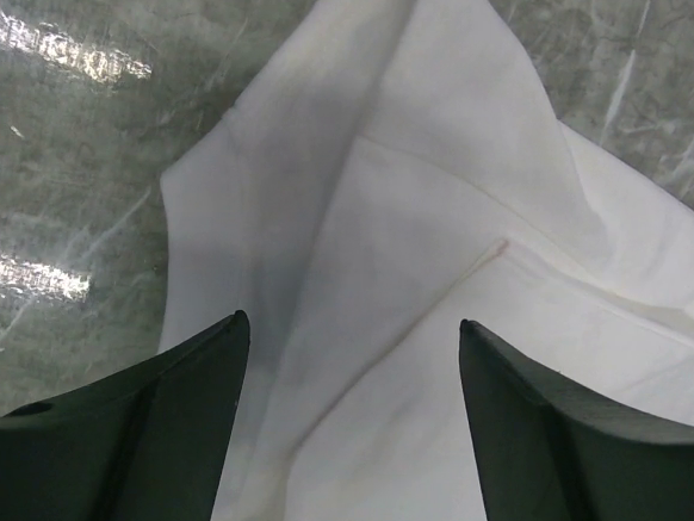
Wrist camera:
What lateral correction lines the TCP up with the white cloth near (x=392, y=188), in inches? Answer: right: 0.5 in
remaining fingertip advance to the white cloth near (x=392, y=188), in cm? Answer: 5.8 cm
